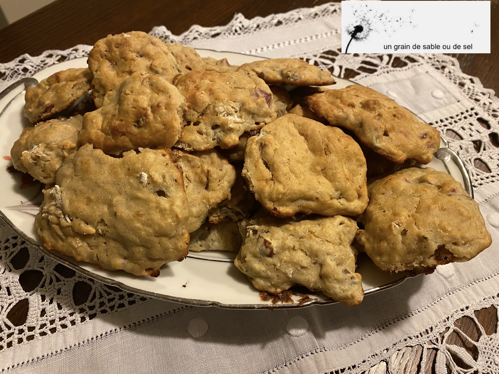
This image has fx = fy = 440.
<question>How much distance separates the camera from point (258, 162)? Don't use digits.</question>
<answer>ten inches</answer>
<question>Where along the depth axis is the golden brown scone at (117, 210), counting from the camera? Don't use digits.</question>
<answer>ten inches</answer>
<question>From the camera's point of view, is point (411, 203) more than 6.2 inches away?</question>
<answer>yes</answer>
<question>How far does point (271, 250) lie from the point of view of this shot? Don't use digits.</question>
<answer>ten inches</answer>
